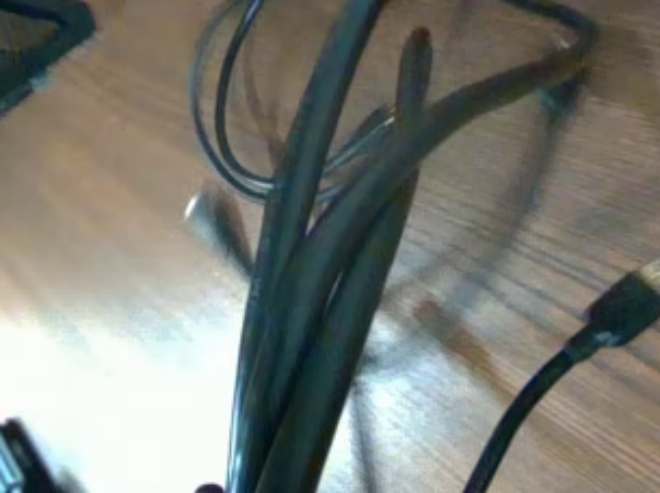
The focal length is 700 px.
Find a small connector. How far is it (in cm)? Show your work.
Position in the image: (632, 305)
Edge pixels: (617, 284), (649, 325)
Size in pixels = √((649 - 617)² + (325 - 284)²) = 52 px
Actual size ≈ 1.6 cm
Depth = focal length × actual size / size in pixels = 700 × 1.6 / 52 = 21.5 cm
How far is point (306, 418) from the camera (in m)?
0.08
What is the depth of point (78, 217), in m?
0.56
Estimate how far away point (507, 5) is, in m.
0.27
